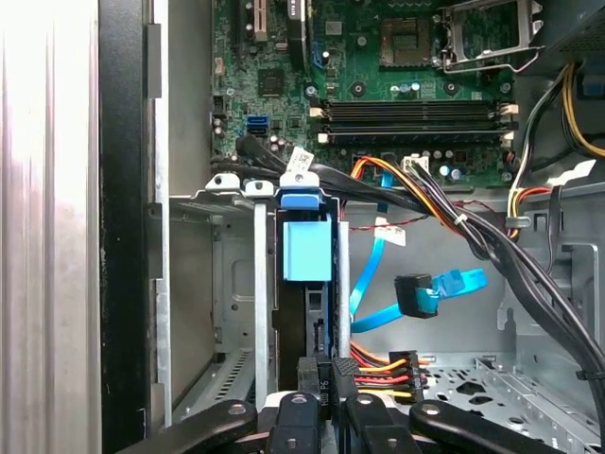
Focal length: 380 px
[request] How far into the scene is the green motherboard at (406, 65), counting from the camera (inches)? Round it. Spell it out.
[reply] twelve inches
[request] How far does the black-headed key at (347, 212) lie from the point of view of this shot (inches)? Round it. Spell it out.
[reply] not in this picture
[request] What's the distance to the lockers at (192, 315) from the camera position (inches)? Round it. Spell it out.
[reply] no lockers in this image
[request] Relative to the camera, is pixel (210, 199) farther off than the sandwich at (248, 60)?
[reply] no sandwich visible
